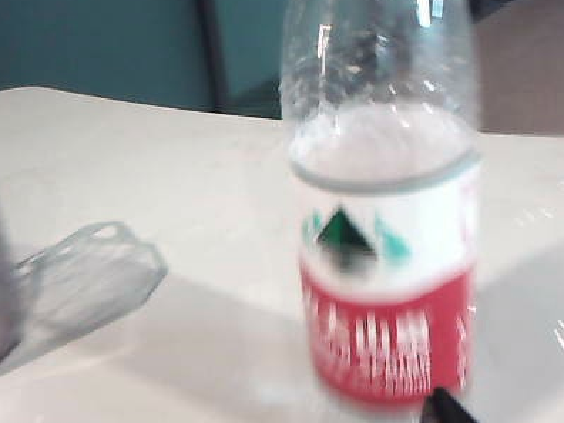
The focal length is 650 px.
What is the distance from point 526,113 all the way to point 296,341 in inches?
86.95

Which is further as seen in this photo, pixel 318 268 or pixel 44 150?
pixel 44 150

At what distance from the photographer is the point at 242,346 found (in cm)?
33.0

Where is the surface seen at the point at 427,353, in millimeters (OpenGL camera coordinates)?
(49, -48, -229)

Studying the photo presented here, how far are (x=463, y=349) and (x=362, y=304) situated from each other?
48 mm

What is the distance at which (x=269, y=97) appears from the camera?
228.0 cm

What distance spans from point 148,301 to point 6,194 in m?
0.203

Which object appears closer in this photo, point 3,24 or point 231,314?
point 231,314

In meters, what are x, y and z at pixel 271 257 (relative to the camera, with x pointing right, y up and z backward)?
(-0.007, -0.027, -0.393)

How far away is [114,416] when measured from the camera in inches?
11.76

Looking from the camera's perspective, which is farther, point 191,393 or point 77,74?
point 77,74

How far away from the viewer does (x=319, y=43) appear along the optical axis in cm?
19.1

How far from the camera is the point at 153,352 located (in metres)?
0.332

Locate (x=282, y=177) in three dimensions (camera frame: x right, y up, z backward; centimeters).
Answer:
(0.1, 2.5, -47.7)

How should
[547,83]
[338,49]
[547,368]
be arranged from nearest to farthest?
[338,49], [547,368], [547,83]

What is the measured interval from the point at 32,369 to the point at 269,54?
2.002m

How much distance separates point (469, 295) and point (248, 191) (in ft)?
0.831

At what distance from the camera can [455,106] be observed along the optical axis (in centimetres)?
19.6

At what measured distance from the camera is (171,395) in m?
0.307

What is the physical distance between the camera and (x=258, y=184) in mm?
472

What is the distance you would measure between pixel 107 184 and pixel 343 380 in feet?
1.022

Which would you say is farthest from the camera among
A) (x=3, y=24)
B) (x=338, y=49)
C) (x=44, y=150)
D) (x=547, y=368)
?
(x=3, y=24)

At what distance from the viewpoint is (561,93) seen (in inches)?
95.81
